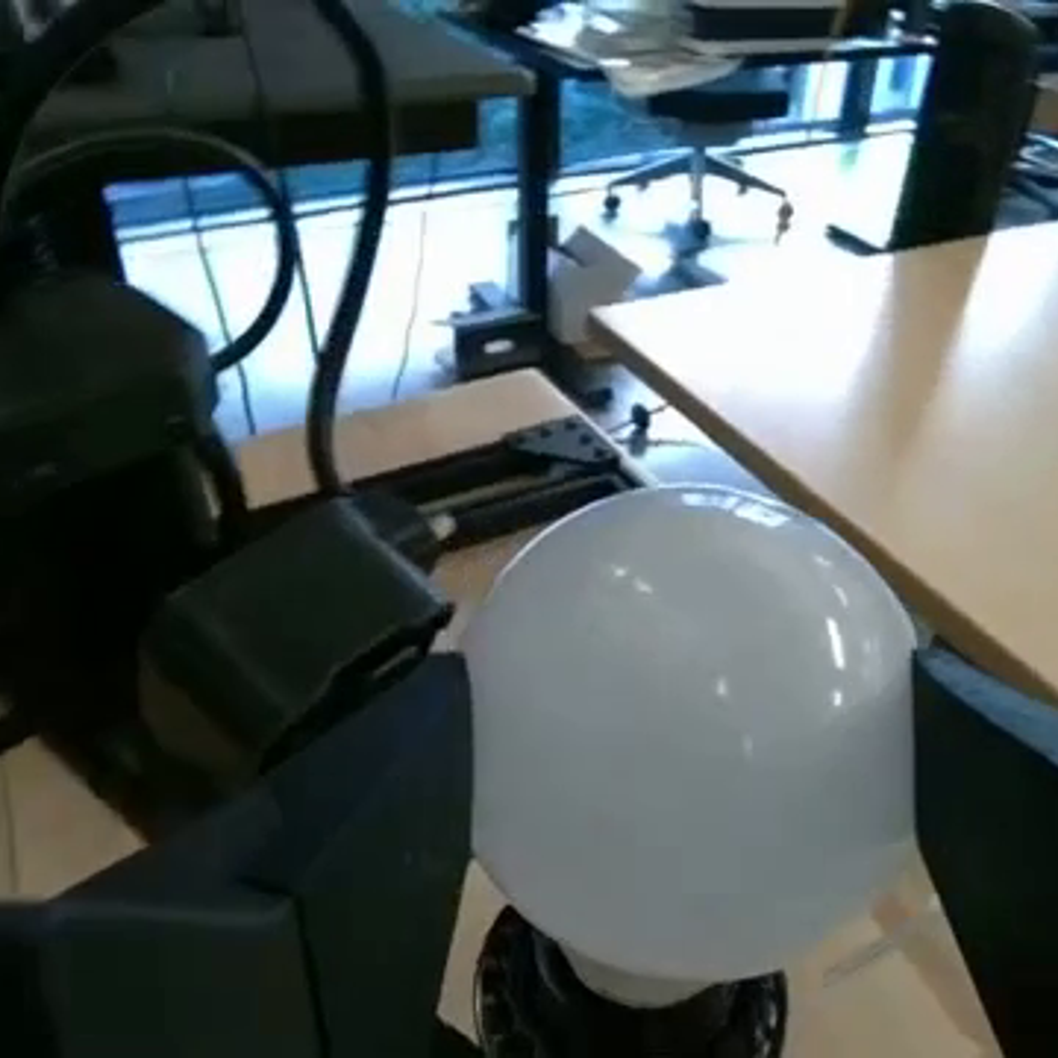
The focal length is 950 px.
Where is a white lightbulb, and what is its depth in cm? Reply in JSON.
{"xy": [695, 721], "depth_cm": 9.6}
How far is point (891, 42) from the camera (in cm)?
219.9
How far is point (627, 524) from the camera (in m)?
0.109
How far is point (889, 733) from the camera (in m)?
0.100
